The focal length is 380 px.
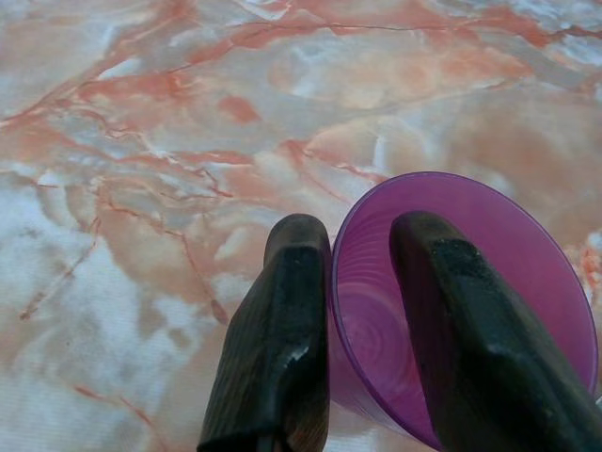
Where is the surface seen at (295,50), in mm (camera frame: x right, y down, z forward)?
(-5, -118, 267)

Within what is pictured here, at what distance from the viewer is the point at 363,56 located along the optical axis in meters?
0.267

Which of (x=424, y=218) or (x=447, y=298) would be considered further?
(x=424, y=218)

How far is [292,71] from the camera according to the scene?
254 millimetres

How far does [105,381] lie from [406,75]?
247mm

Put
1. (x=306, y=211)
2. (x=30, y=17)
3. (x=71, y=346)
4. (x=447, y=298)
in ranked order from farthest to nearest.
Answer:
(x=30, y=17) → (x=306, y=211) → (x=71, y=346) → (x=447, y=298)

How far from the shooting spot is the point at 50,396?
5.50 inches

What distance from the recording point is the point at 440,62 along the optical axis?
273 mm

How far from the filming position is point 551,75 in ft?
0.921

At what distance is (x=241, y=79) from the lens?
0.795 ft

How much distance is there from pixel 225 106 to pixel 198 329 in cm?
13.1

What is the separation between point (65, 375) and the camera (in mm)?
144

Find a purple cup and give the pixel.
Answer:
(529, 275)

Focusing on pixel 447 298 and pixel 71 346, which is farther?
pixel 71 346

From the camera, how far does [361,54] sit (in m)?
0.268

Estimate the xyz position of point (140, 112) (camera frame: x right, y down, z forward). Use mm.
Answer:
(-92, -60, 214)

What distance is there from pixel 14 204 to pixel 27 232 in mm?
17

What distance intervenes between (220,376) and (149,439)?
101mm
